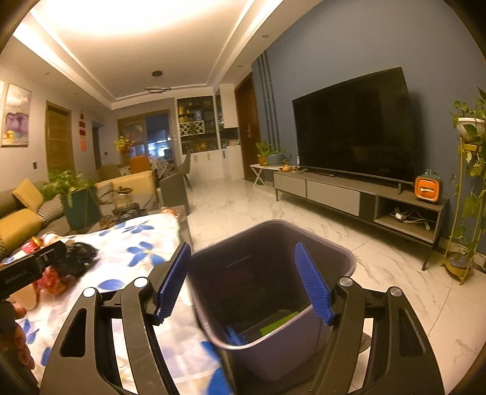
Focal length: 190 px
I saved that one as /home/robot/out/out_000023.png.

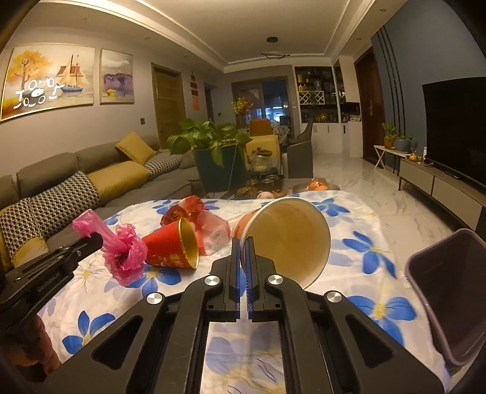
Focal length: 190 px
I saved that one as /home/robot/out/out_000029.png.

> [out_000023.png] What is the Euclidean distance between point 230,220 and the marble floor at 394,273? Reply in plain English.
Around 1.62 metres.
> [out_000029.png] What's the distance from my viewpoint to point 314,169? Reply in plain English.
2.97 metres, roughly.
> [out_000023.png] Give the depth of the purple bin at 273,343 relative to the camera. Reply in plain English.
Roughly 0.16 metres from the viewpoint.
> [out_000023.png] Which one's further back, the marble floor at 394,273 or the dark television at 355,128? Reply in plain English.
The dark television is the farther one.
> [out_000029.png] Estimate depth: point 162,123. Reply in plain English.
I'd estimate 2.69 metres.
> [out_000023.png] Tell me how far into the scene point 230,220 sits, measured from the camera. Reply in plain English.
2.01 metres from the camera.
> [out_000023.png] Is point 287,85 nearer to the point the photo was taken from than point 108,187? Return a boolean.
False
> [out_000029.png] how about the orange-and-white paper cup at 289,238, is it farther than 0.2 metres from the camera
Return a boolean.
False
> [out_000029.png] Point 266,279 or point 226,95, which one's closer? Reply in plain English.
Point 266,279, it seems.
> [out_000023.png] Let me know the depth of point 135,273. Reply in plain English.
Maybe 0.25 metres.
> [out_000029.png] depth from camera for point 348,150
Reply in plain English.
It's roughly 3.81 metres from the lens.
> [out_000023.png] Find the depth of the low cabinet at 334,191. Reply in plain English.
I'd estimate 1.40 metres.
